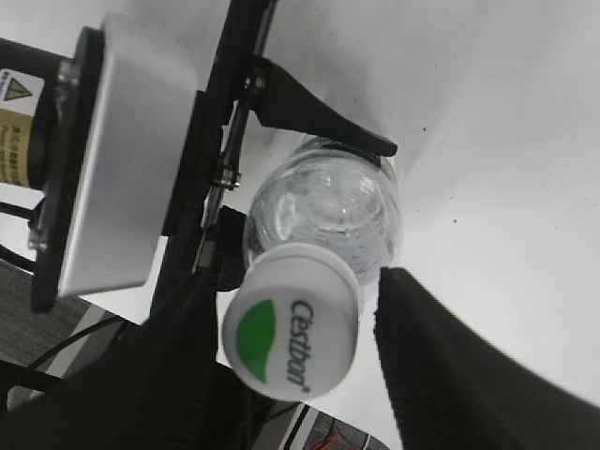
Query: Does the cap located at (291,325) fail to be farther from the lens than the bottle located at (322,233)?
Result: yes
Query: Imagine walking toward the camera from a point far beyond both objects along its line of sight. Which would you reach first, the cap located at (291,325) or the bottle located at (322,233)?
Result: the bottle
